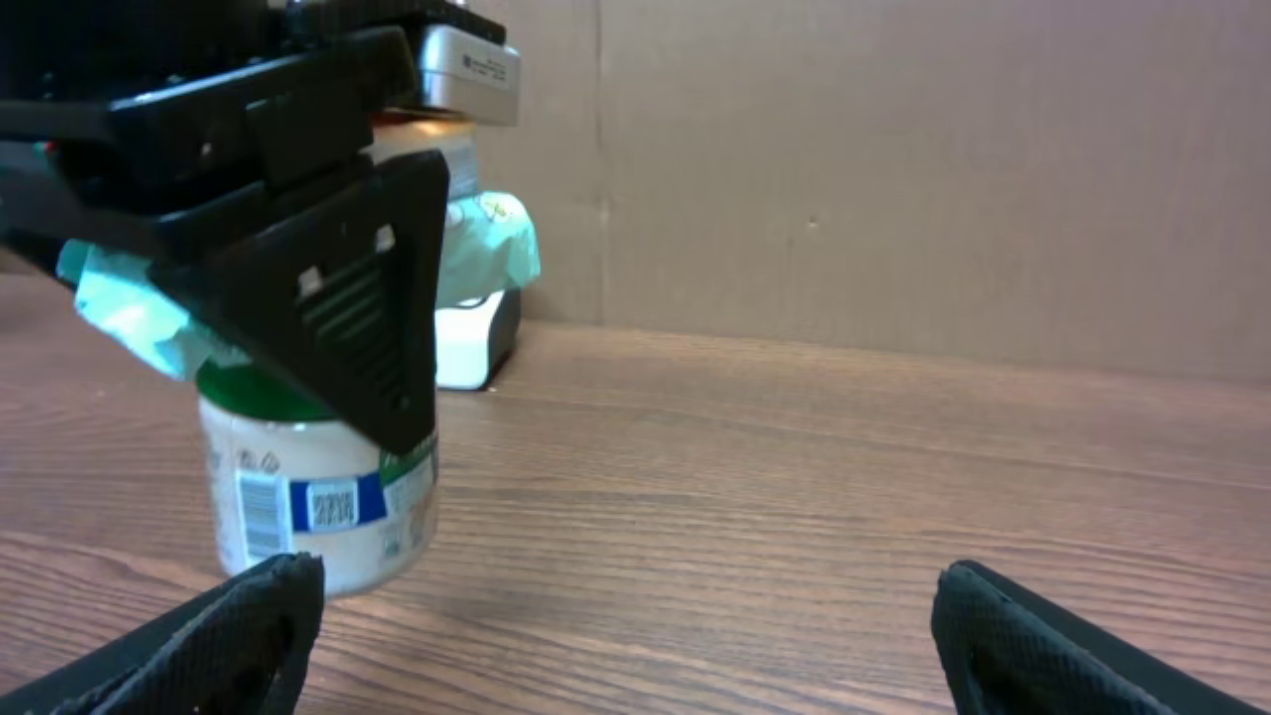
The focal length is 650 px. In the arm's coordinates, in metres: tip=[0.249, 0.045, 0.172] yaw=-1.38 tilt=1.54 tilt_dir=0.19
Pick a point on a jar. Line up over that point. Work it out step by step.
Jar: at (314, 493)
Spot straight below the gripper: below the image
Gap right in the image ≈ -0.081 m
Gap up in the image ≈ 0.064 m
Image right, in the arm's axes = (cos(yaw), sin(yaw)) = (cos(-1.38), sin(-1.38)) = (0.190, -0.982)
Image up, in the arm's axes = (-sin(yaw), cos(yaw)) = (0.982, 0.190)
Move = gap right * image right + gap up * image up = -0.081 * (0.190, -0.982) + 0.064 * (0.982, 0.190) = (0.047, 0.092) m
Goal = tip + move = (0.249, 0.045) + (0.047, 0.092) = (0.296, 0.137) m
Length of the move = sqrt(0.047^2 + 0.092^2) = 0.103 m
Already lined up (within 0.02 m)? 0.103 >= 0.02, so no
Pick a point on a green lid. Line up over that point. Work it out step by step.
Green lid: at (245, 390)
Spot straight below the gripper: below the image
Gap right in the image ≈ -0.094 m
Gap up in the image ≈ 0.066 m
Image right, in the arm's axes = (cos(yaw), sin(yaw)) = (cos(-1.38), sin(-1.38)) = (0.190, -0.982)
Image up, in the arm's axes = (-sin(yaw), cos(yaw)) = (0.982, 0.190)
Move = gap right * image right + gap up * image up = -0.094 * (0.190, -0.982) + 0.066 * (0.982, 0.190) = (0.047, 0.105) m
Goal = tip + move = (0.249, 0.045) + (0.047, 0.105) = (0.296, 0.150) m
Length of the move = sqrt(0.047^2 + 0.105^2) = 0.115 m
Already lined up (within 0.02 m)? 0.115 >= 0.02, so no
